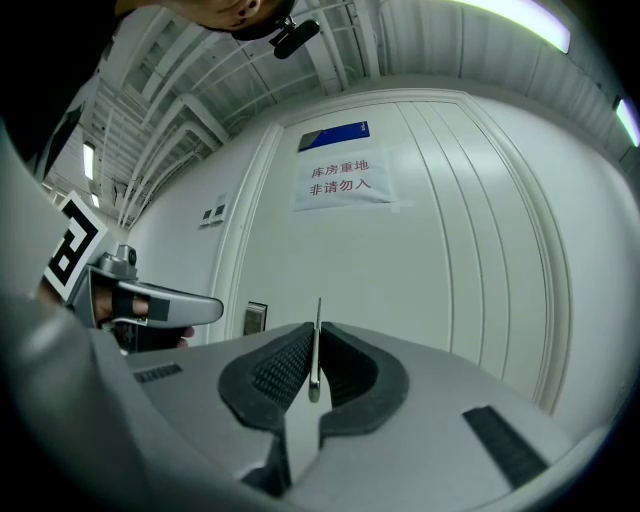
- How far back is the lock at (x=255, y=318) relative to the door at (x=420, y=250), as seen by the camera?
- 7.4 cm more distance.
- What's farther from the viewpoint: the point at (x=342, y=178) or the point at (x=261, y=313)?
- The point at (x=342, y=178) is further away.
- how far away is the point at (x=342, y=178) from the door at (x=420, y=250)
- Straight line: 29.7 cm.
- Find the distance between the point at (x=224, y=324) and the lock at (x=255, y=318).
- About 13.7 cm.
